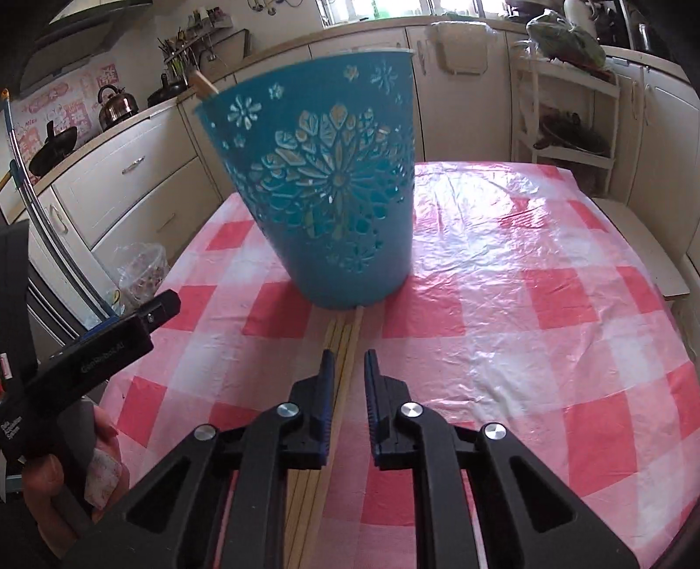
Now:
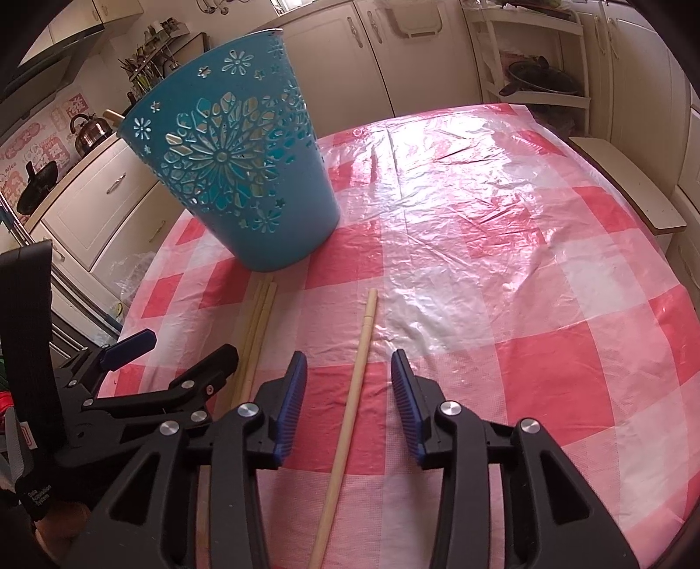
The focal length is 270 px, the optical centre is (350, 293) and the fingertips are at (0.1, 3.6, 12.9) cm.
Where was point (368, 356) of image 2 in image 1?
[457, 416]
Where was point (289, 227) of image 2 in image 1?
[376, 270]
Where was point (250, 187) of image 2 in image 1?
[356, 222]
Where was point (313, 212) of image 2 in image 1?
[399, 257]
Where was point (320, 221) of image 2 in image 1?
[401, 267]
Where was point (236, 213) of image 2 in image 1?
[329, 245]
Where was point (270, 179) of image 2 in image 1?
[378, 218]
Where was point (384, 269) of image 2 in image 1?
[465, 329]
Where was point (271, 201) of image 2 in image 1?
[371, 240]
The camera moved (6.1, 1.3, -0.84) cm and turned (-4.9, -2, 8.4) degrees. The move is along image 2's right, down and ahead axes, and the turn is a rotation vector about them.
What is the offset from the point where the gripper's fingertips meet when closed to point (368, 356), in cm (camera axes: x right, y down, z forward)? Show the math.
Match in image 1: (457, 416)
Lens distortion: too large to triangulate
Depth ≈ 13.7 cm
Right of the camera = (x − centre x) × depth / focal length = (368 − 350) × 13.7 / 270 = 0.9 cm
Down from the camera = (y − centre y) × depth / focal length = (356 − 293) × 13.7 / 270 = 3.2 cm
Offset = (right, down, depth) − fingertips = (0.9, 3.2, 13.7) − (0.1, 3.6, 12.9) = (0.8, -0.4, 0.8) cm
Would the fingertips close on that exact spot? maybe
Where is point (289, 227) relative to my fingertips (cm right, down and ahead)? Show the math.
Match in image 1: (376, 270)
Lens distortion: small
With the camera's turn undone = (376, 270) rotated by (4.9, 2, -8.4) degrees = (380, 242)
Shift in x = 380 − 289 = 91 px
Pixels from centre = 380 − 350 = 30 px
Depth = (focal length × move right − pixels from centre × move ahead) / shift = (270 × 6.1 − 30 × (-0.84)) / 91 = (1647 − (-25.2)) / 91 = 1672.2 / 91 = 18.4 cm
Right of the camera ≈ -4.3 cm
Down from the camera ≈ -4.7 cm
Offset = (right, down, depth) − fingertips = (-4.3, -4.7, 18.4) − (0.1, 3.6, 12.9) = (-4.4, -8.3, 5.5) cm
Would the fingertips close on that exact spot? no
